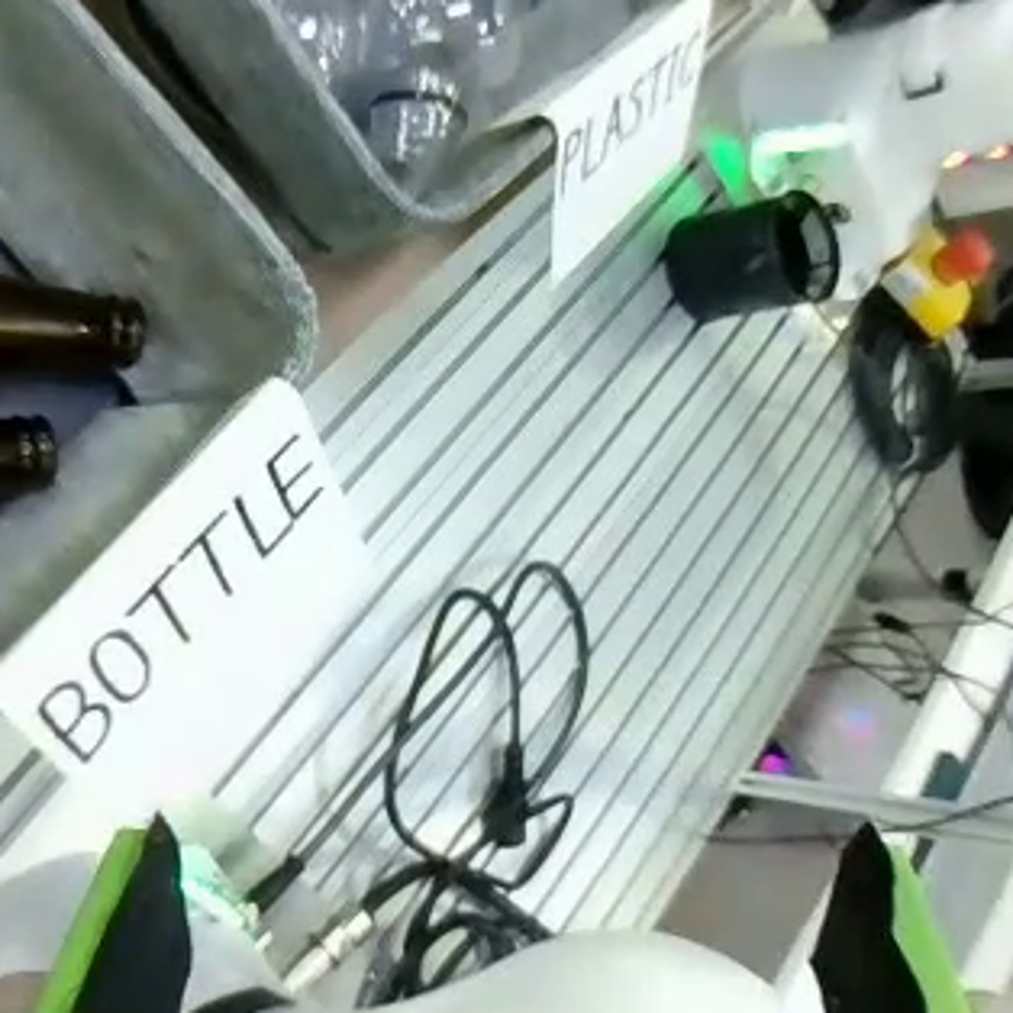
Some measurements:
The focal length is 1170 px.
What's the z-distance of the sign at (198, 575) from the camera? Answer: Looks like 13.6 in.
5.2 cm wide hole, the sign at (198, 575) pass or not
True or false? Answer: false
